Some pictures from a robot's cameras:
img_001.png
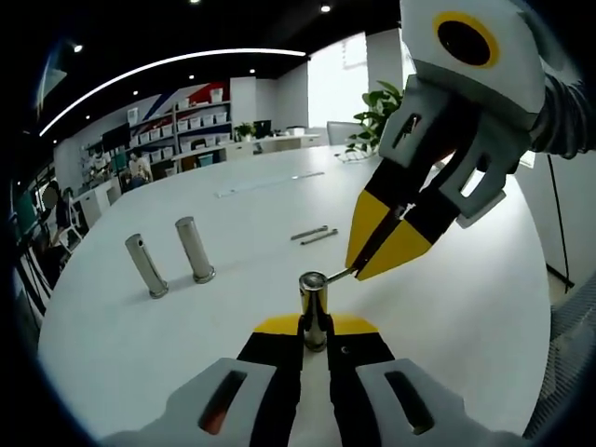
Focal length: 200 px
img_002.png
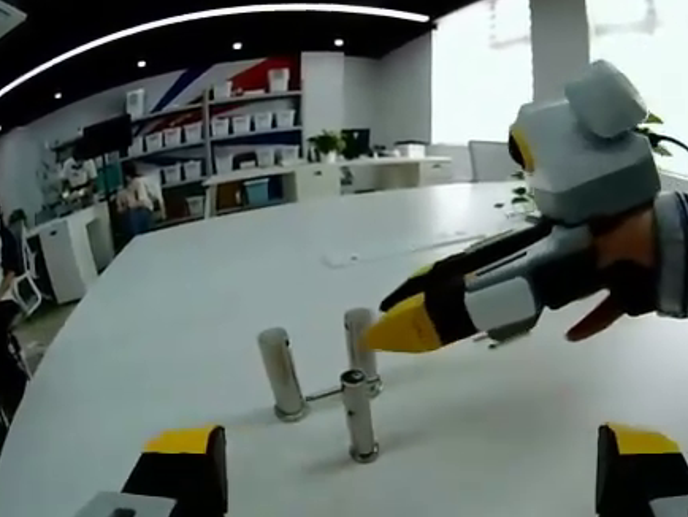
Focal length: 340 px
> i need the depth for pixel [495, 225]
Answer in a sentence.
The distance from the camera to pixel [495, 225] is 654mm.
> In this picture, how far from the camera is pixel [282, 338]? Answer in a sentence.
The distance between the lens and pixel [282, 338] is 201mm.
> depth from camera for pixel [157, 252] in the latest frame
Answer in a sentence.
Along the camera's viewing axis, pixel [157, 252] in the latest frame is 676mm out.
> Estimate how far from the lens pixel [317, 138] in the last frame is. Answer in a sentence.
The estimated depth of pixel [317, 138] in the last frame from the camera is 3323mm.
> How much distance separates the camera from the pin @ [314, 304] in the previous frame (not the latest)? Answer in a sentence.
The picture puts the pin @ [314, 304] in the previous frame (not the latest) at a depth of 95mm.
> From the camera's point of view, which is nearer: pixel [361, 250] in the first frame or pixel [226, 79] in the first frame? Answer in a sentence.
The nearer to the camera, of pixel [361, 250] in the first frame and pixel [226, 79] in the first frame, is pixel [361, 250] in the first frame.
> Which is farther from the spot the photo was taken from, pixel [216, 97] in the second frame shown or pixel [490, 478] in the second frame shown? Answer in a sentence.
Between pixel [216, 97] in the second frame shown and pixel [490, 478] in the second frame shown, the one lying at greater depth is pixel [216, 97] in the second frame shown.
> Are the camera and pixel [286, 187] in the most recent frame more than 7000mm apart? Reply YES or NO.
NO
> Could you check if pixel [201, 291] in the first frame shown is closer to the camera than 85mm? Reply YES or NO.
NO
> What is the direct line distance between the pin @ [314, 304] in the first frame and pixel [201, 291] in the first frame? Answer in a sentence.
The 3D distance between the pin @ [314, 304] in the first frame and pixel [201, 291] in the first frame comes to 128mm.
